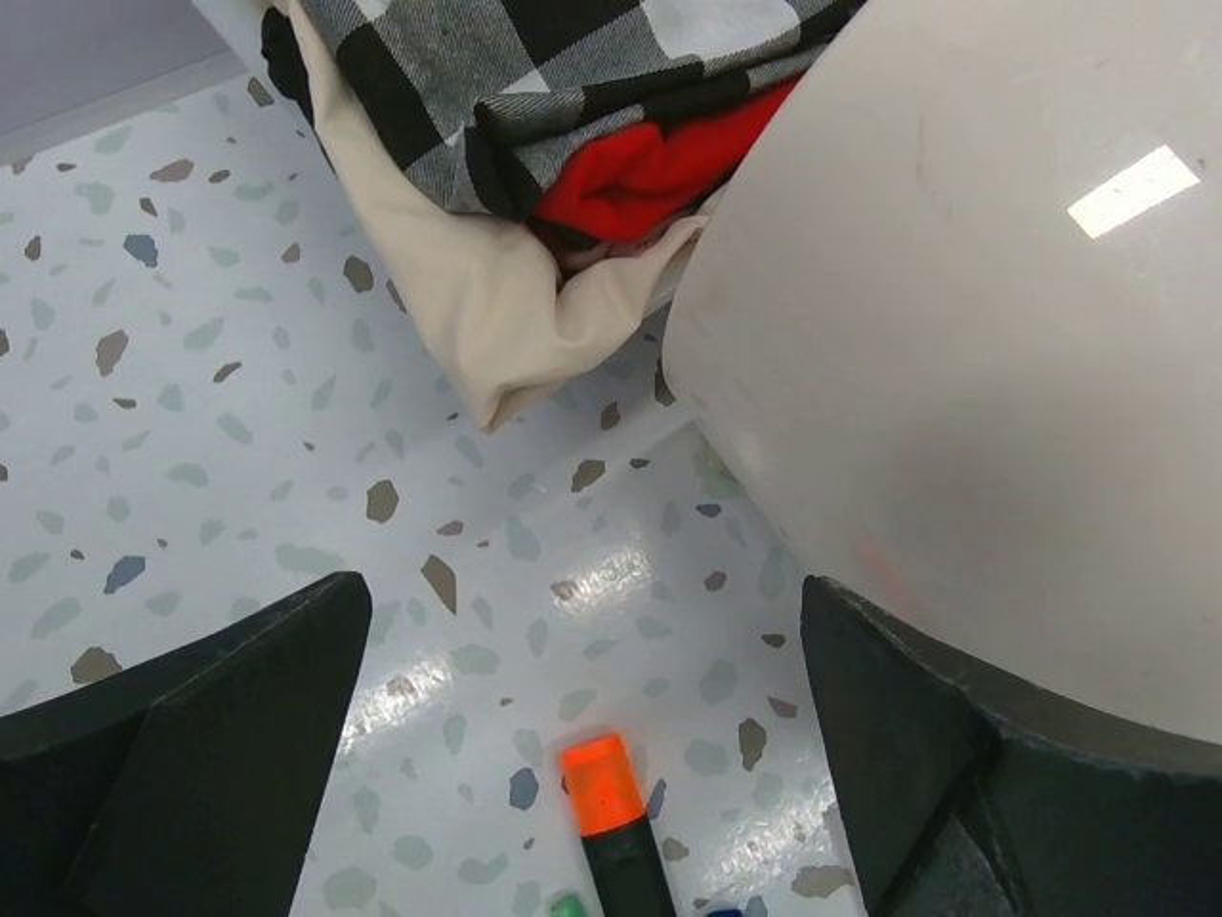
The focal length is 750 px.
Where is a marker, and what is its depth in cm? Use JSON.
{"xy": [604, 793], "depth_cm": 28.8}
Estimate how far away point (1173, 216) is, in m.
0.113
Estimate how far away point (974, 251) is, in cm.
13.1
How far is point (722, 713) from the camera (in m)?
0.313
